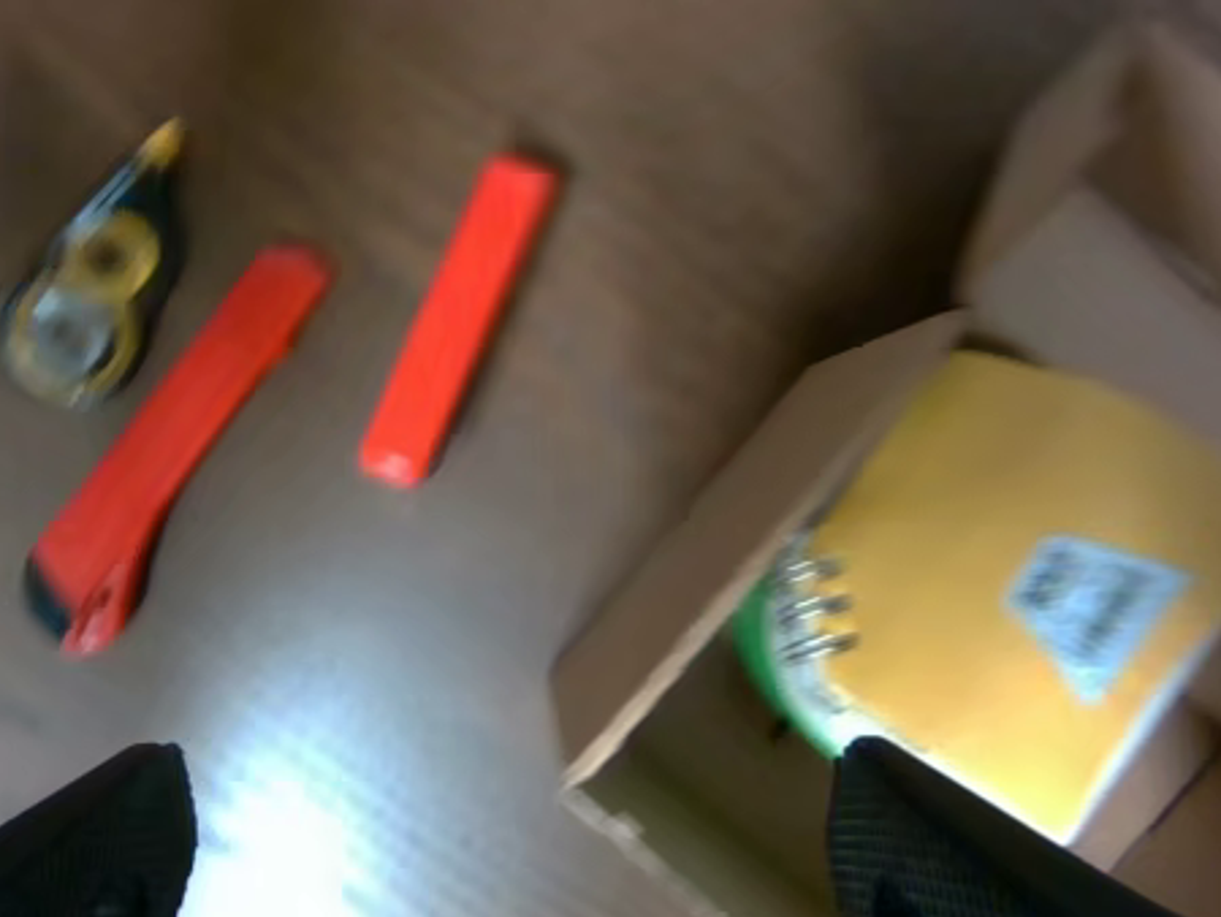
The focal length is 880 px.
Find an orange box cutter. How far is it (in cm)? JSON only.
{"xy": [96, 543], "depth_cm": 27.6}
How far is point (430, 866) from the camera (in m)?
0.292
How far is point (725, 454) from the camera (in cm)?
29.1
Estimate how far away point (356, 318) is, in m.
0.291
